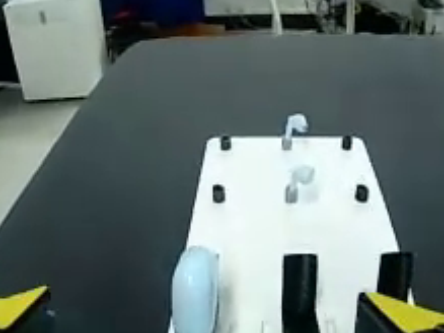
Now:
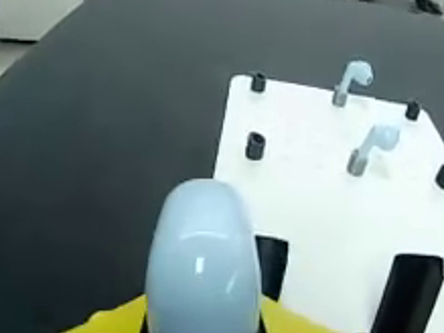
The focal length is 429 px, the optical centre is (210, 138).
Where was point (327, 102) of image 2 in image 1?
[278, 148]
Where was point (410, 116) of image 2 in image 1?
[345, 147]
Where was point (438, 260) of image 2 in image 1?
[312, 257]
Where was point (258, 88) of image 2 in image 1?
[225, 147]
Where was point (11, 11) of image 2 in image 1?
[34, 74]
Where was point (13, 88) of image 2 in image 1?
[54, 170]
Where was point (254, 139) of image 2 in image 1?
[216, 189]
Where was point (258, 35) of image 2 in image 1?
[235, 95]
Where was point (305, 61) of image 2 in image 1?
[267, 112]
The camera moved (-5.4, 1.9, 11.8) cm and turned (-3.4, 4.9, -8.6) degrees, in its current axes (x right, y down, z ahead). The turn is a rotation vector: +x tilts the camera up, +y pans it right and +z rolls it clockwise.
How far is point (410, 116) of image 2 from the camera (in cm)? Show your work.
In image 1: (345, 147)
Lens distortion: too large to triangulate
Estimated depth ~ 29.6 cm
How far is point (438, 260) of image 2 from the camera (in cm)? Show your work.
In image 1: (312, 257)
Lens distortion: too large to triangulate
Estimated depth ~ 13.3 cm
